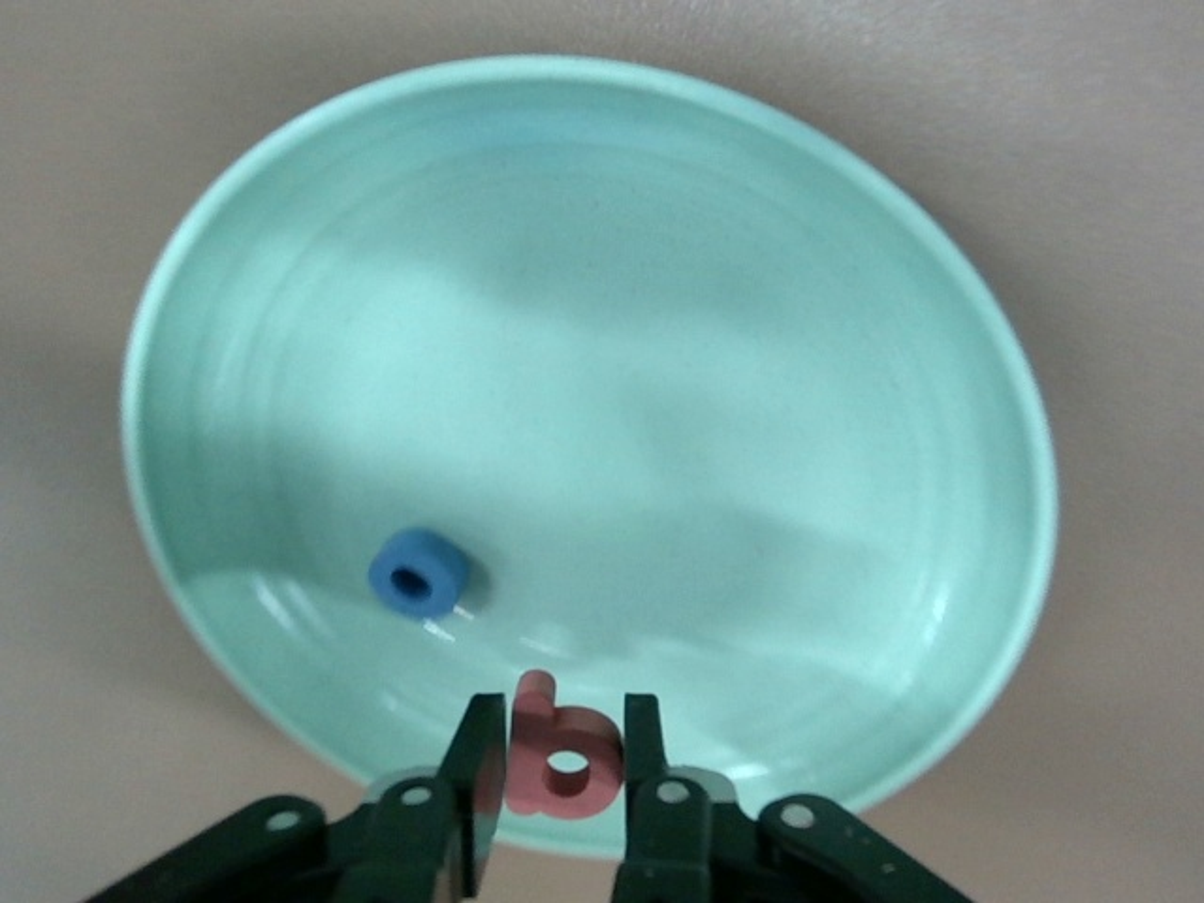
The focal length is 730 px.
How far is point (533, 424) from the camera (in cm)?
17.0
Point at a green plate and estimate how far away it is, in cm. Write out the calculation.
Pixel: (584, 318)
Opposite edges: (124, 392), (1052, 464)
Apparent size = √((1052 − 124)² + (464 − 392)²) = 931 px
Real size ≈ 18.4 cm
Distance = focal length × real size ÷ apparent size = 730 × 18.4 ÷ 931 = 14.4 cm
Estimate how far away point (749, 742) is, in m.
0.197
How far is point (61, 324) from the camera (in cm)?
17.9
